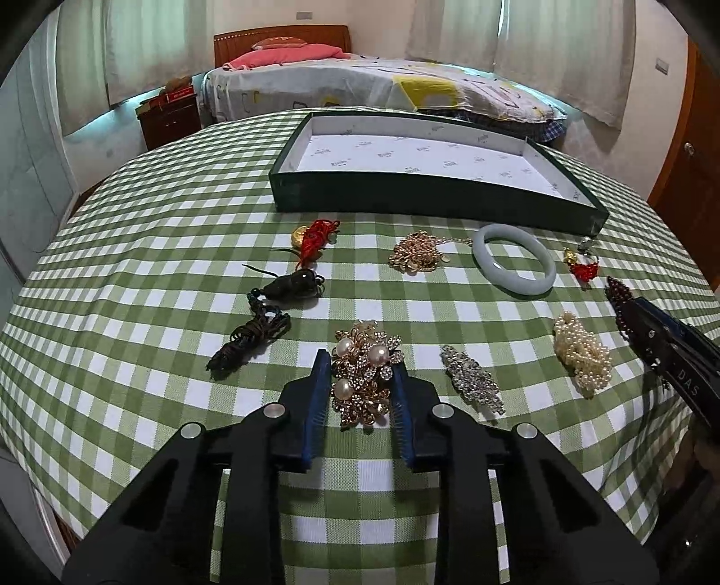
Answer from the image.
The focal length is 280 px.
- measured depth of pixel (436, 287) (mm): 166
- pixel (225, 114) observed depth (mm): 1341
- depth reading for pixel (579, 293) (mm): 168
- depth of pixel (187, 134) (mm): 1525
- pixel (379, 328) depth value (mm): 146
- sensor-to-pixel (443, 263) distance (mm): 181
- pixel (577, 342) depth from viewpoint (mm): 119
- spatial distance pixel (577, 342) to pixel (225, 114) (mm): 1937
